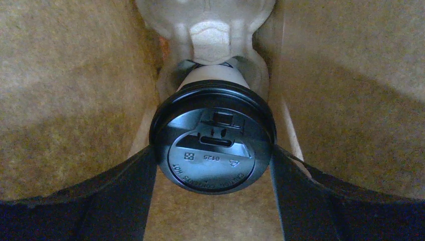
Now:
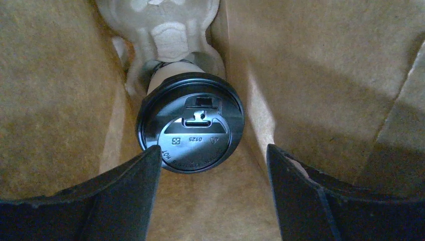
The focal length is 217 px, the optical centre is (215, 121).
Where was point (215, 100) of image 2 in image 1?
moved
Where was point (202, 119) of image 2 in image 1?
moved
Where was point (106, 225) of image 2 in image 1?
on the gripper
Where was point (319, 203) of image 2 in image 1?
on the gripper
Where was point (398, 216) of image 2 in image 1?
on the gripper
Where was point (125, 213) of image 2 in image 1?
on the gripper
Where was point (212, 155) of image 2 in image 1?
moved
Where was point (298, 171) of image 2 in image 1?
on the gripper
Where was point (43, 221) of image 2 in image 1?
on the gripper
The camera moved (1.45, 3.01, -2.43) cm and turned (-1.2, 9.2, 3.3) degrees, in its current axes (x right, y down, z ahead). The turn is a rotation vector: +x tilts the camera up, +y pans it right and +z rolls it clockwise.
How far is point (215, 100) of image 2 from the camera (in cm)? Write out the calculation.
Same point in image 1: it moved, so can't triangulate
Estimated depth ≈ 15.0 cm
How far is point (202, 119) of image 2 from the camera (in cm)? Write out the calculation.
Same point in image 1: it moved, so can't triangulate
Estimated depth ≈ 15.1 cm
